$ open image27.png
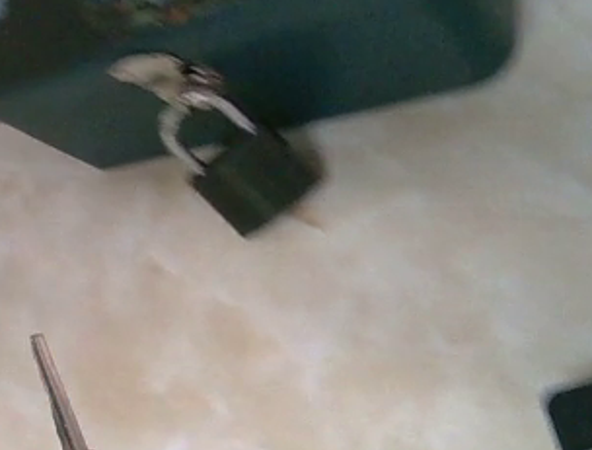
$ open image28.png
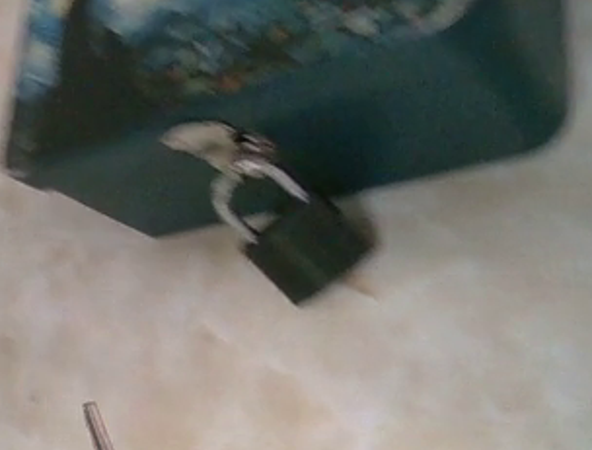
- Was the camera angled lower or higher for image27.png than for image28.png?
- Lower
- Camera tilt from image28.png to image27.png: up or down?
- Down
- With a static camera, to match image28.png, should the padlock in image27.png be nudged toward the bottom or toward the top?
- Toward the bottom
